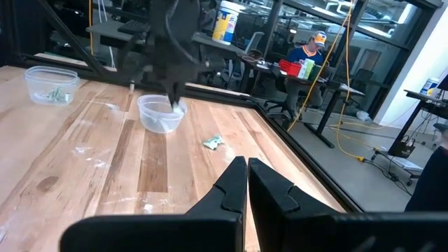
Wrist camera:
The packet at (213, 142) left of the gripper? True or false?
true
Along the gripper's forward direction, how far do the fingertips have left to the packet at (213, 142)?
Around 35.3 centimeters forward.
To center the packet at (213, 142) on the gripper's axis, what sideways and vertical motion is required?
Go 4.2 centimeters left and 14.8 centimeters down.
